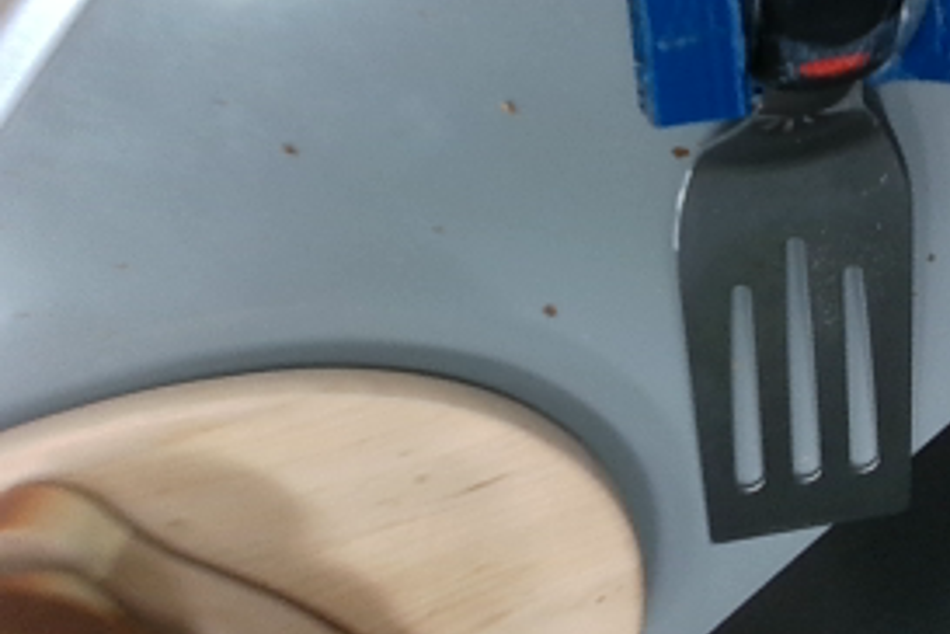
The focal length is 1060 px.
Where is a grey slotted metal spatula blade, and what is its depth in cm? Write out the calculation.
Position in the image: (795, 221)
Endpoints: (686, 334), (910, 306)
Apparent size = sqrt((910 - 686)**2 + (334 - 306)**2) = 226 px
True size ~ 4.2 cm
Distance = focal length * true size / apparent size = 1060 * 4.2 / 226 = 19.7 cm
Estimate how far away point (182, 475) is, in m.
0.187
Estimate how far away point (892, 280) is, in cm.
19.6
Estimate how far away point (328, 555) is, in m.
0.197
